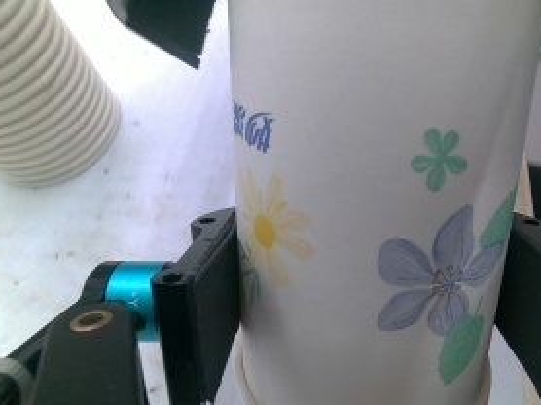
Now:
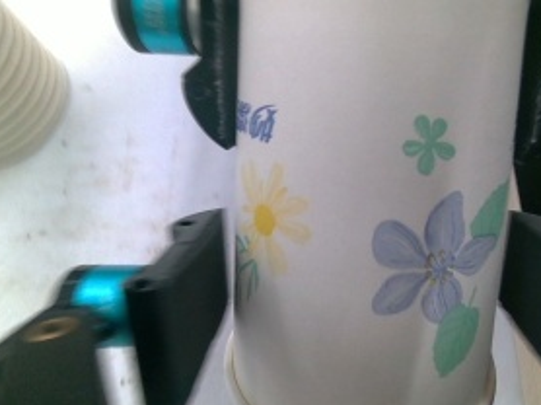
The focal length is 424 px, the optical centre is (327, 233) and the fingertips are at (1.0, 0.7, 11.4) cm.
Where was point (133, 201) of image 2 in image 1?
[162, 234]
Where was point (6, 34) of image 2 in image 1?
[76, 67]
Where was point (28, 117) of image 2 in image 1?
[79, 144]
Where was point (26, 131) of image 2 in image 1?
[74, 156]
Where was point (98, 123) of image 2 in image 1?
[141, 157]
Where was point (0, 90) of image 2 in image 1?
[60, 117]
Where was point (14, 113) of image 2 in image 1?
[68, 139]
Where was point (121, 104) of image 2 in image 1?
[165, 141]
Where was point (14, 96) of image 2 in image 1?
[71, 123]
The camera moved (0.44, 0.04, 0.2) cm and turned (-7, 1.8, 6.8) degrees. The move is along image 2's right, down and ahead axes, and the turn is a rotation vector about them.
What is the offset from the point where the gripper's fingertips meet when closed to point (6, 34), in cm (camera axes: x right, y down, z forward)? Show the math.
Match in image 1: (76, 67)
Lens distortion: small
Corrected for the turn = (76, 67) rotated by (7, -1.8, -6.8) degrees = (21, 35)
Disparity in x = 21 - 6 = 15 px
Pixels from centre = 21 - 327 = -306 px
Depth = (focal length * move right - pixels from centre * move ahead) / disparity = (424 * 0.44 - (-306) * 0.2) / 15 = (186.56 - (-61.2)) / 15 = 247.76 / 15 = 16.5 cm
Right of the camera ~ -12.6 cm
Down from the camera ~ -7.9 cm
Offset = (right, down, depth) - fingertips = (-12.6, -7.9, 16.5) - (1.0, 0.7, 11.4) = (-13.6, -8.6, 5.1) cm
Between the fingers? no
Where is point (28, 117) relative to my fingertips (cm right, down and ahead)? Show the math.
Match in image 1: (79, 144)
Lens distortion: small, but the parallax is too slight for a reliable depth
Depth ~ 19.3 cm
Right of the camera ~ -13.8 cm
Down from the camera ~ -5.3 cm
Offset = (right, down, depth) - fingertips = (-13.8, -5.3, 19.3) - (1.0, 0.7, 11.4) = (-14.8, -6.0, 7.9) cm
Between the fingers? no
